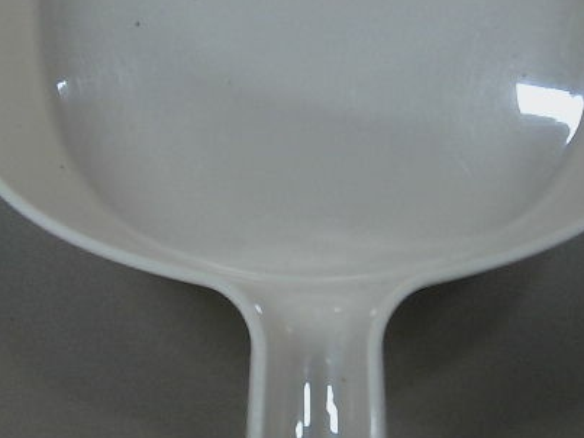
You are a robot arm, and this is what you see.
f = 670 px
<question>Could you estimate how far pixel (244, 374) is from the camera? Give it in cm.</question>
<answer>I'd estimate 21.6 cm.</answer>
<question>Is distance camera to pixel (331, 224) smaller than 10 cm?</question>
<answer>no</answer>
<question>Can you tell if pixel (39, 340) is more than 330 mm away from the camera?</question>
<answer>no</answer>
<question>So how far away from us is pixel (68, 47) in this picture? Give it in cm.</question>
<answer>Around 24.5 cm.</answer>
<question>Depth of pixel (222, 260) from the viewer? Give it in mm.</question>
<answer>I'd say 223 mm.</answer>
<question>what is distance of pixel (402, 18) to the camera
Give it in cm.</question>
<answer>I'd say 24.1 cm.</answer>
